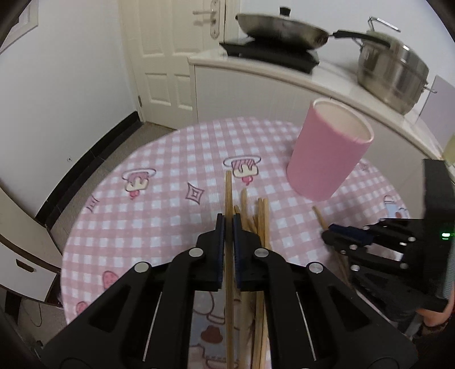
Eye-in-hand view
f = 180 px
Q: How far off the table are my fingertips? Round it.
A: Around 6 cm
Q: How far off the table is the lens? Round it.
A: Around 18 cm
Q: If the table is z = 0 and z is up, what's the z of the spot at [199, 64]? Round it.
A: Around 5 cm
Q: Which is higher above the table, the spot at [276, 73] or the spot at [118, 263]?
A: The spot at [276, 73]
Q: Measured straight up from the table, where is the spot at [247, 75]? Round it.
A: Around 4 cm
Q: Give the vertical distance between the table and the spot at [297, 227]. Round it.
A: Around 0 cm
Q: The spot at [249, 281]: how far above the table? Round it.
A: Around 10 cm
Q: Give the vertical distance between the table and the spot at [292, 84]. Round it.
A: Around 4 cm
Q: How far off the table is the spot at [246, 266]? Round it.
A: Around 10 cm
